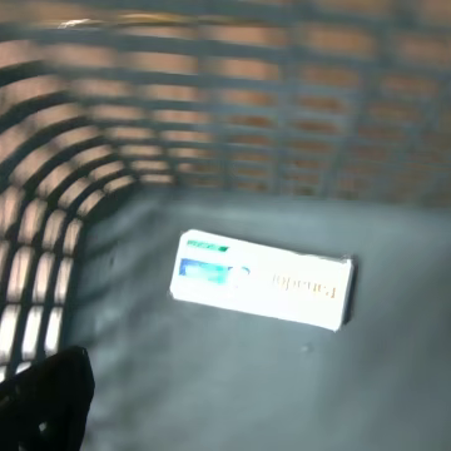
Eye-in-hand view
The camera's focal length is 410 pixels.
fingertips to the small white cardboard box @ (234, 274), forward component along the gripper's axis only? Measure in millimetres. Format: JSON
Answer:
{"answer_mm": 181}
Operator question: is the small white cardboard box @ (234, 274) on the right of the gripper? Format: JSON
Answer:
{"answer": false}
